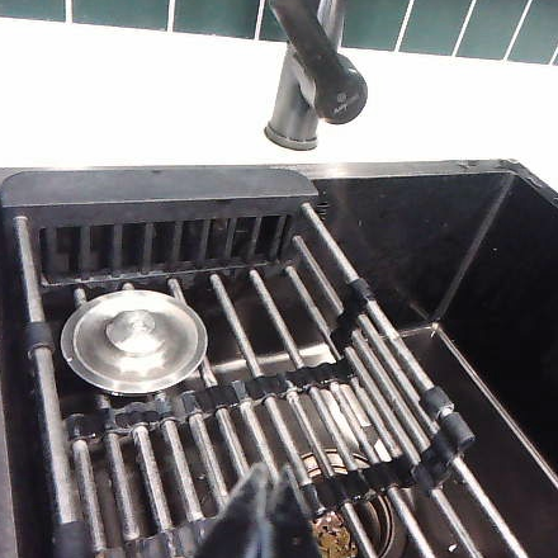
The separation between the fingertips and the faucet measures 13.8 in.
